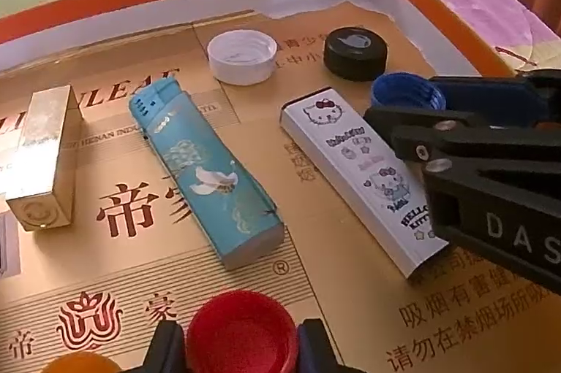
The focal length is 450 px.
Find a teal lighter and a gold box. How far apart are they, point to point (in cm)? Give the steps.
Teal lighter: pixel (238, 216), depth ≈ 13.8 cm
Gold box: pixel (38, 196), depth ≈ 13.5 cm
Offset in the image plane ≈ 6.5 cm
Depth offset = 13.8 - 13.5 = 0.3 cm
Total distance = sqrt(offset in the image plane^2 + depth offset^2) = sqrt(6.5^2 + 0.3^2) = 6.5 cm
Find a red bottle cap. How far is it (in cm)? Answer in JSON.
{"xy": [241, 338], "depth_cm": 12.3}
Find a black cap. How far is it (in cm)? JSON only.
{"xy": [355, 51], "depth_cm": 18.7}
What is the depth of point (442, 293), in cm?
13.8
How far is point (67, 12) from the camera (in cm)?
19.2
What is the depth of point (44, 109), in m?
0.160
